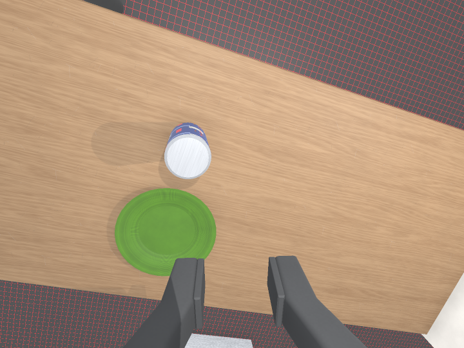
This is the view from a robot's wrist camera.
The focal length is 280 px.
Wrist camera view: which way, up or down, to aim the gripper at the surface at (144, 89)? -> Up
Quick one: fingertip distance to the can (centimeters)? -> 29.6 centimetres
Straight-line distance, gripper fingertips to the surface at (205, 180) (centimeters)? -> 43.0 centimetres
If we only count the gripper's forward direction, how far is the surface at (140, 46) from the fingertips (centimeters)? -> 41.3 centimetres
How much reach is still needed along the approach axis to get level with the surface at (144, 89) (centimeters)? -> 40.7 centimetres
Looking at this frame, should the TCP go left to align with the surface at (140, 46)? Return a boolean. -> True
